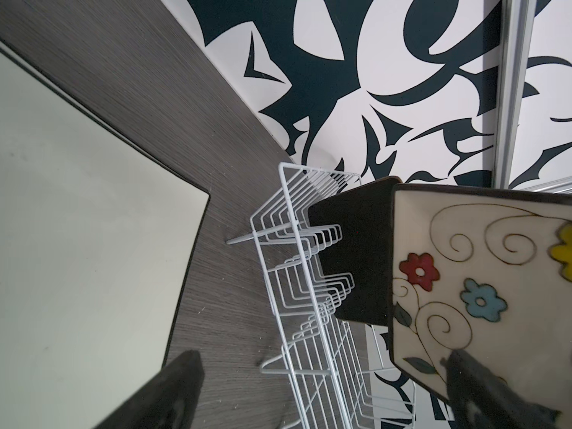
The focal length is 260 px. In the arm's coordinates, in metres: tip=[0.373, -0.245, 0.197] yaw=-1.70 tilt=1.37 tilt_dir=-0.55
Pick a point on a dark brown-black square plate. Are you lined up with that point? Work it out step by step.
Dark brown-black square plate: pixel (354, 255)
Going straight down, the gripper lands at: (85, 392)
Gap right in the picture ≈ 0.264 m
Gap up in the picture ≈ 0.195 m
Picture right, in the arm's axes = (cos(yaw), sin(yaw)) = (cos(-1.70), sin(-1.70)) = (-0.129, -0.992)
Picture up, in the arm's axes = (-sin(yaw), cos(yaw)) = (0.992, -0.129)
Move = gap right · picture right + gap up · picture up = 0.264 · (-0.129, -0.992) + 0.195 · (0.992, -0.129) = (0.159, -0.287) m
Goal = tip + move = (0.373, -0.245) + (0.159, -0.287) = (0.532, -0.532) m
Distance to move = √(0.159² + (-0.287)²) = 0.328 m
Lined up (within 0.02 m)? 0.328 ≥ 0.02, so no
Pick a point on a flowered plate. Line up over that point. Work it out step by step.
Flowered plate: pixel (520, 302)
Going straight down, the gripper lands at: (85, 392)
Gap right in the picture ≈ 0.163 m
Gap up in the picture ≈ 0.057 m
Picture right, in the arm's axes = (cos(yaw), sin(yaw)) = (cos(-1.70), sin(-1.70)) = (-0.129, -0.992)
Picture up, in the arm's axes = (-sin(yaw), cos(yaw)) = (0.992, -0.129)
Move = gap right · picture right + gap up · picture up = 0.163 · (-0.129, -0.992) + 0.057 · (0.992, -0.129) = (0.036, -0.169) m
Goal = tip + move = (0.373, -0.245) + (0.036, -0.169) = (0.409, -0.414) m
Distance to move = √(0.036² + (-0.169)²) = 0.173 m
Already lined up (within 0.02 m)? 0.173 ≥ 0.02, so no
